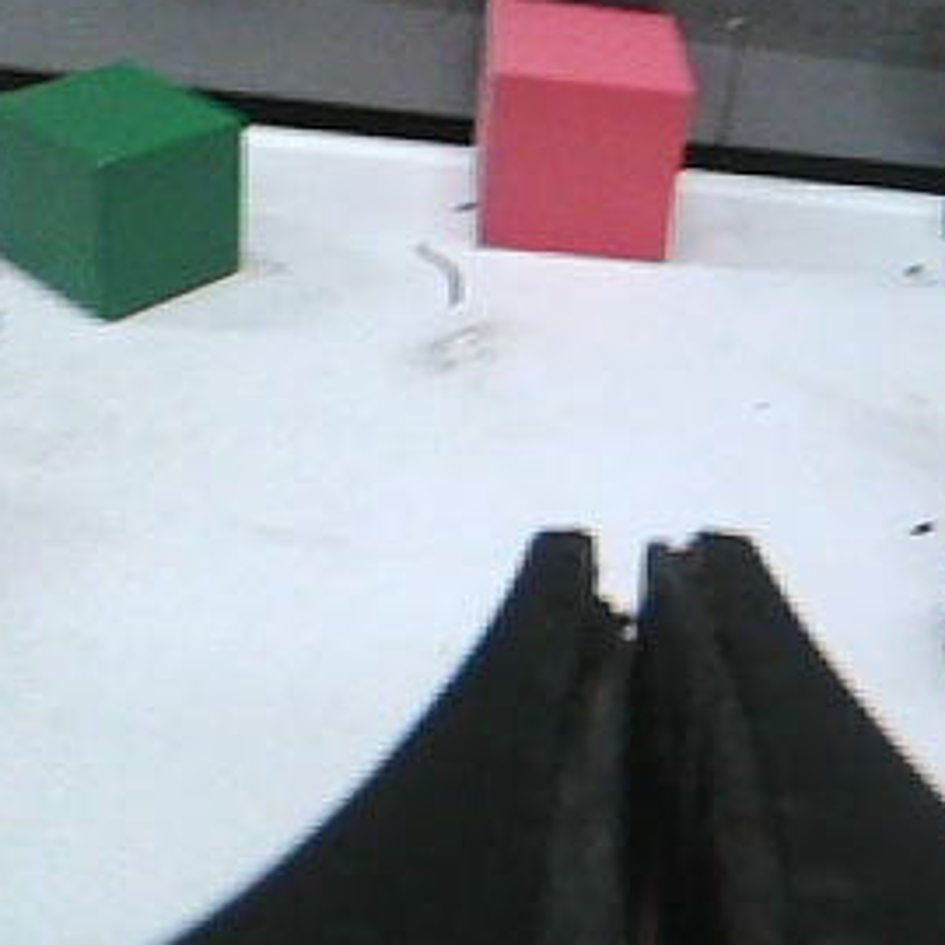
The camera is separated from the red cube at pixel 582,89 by 49.4cm.
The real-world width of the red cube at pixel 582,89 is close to 5.9cm.
